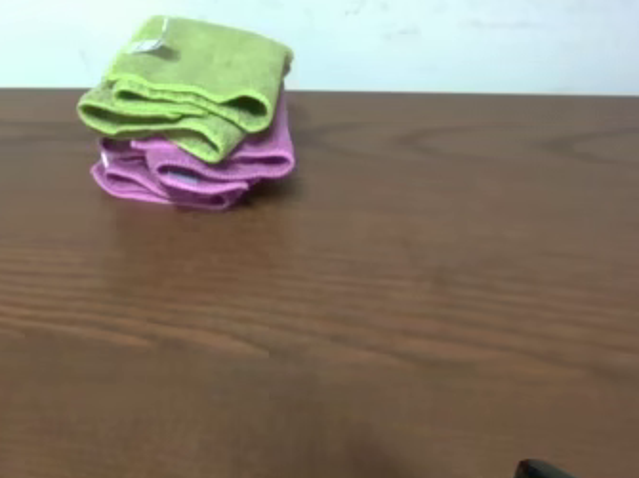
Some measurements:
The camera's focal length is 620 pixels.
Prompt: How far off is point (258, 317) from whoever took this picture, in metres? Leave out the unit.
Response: 0.349

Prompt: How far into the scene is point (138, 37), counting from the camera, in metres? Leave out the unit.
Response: 0.440

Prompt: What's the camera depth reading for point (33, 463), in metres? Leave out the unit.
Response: 0.259

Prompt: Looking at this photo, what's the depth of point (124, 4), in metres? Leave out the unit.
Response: 0.602

